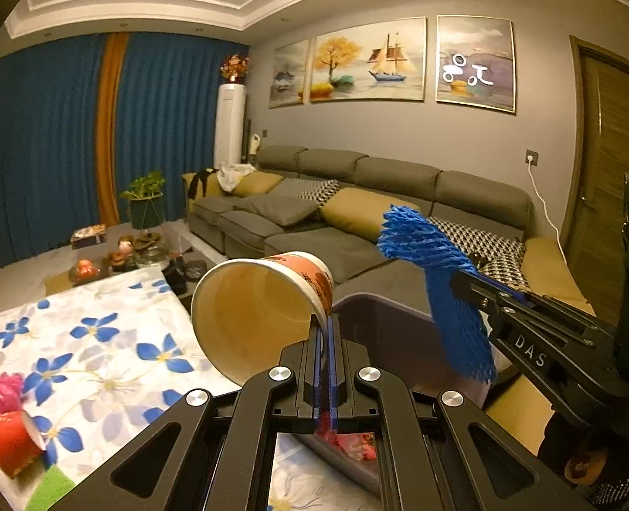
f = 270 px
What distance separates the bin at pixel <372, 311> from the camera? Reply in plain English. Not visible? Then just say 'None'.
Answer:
Depth: 0.39 meters.
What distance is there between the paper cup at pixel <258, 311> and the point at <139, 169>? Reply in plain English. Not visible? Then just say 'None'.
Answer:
Estimated: 3.33 meters.
